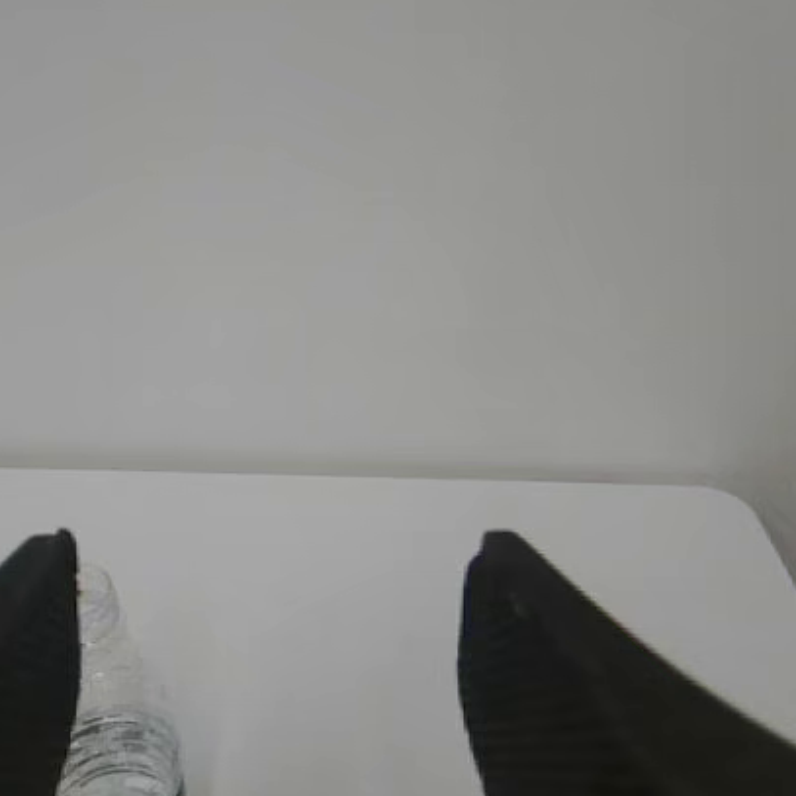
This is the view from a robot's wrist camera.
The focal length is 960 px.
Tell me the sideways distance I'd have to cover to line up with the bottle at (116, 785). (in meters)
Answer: About 0.050 meters left.
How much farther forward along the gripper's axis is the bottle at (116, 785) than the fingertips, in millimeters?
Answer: Around 153 millimeters to go.
